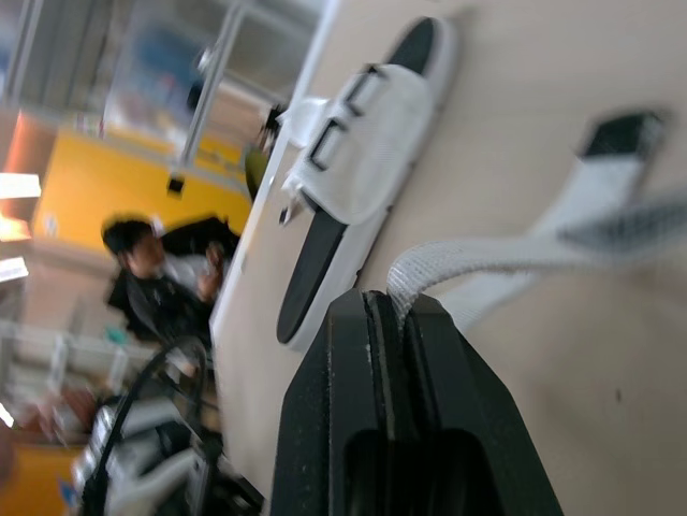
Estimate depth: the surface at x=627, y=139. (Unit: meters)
0.139 m

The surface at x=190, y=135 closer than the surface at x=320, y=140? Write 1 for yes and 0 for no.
0

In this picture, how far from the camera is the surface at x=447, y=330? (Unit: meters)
0.071 m

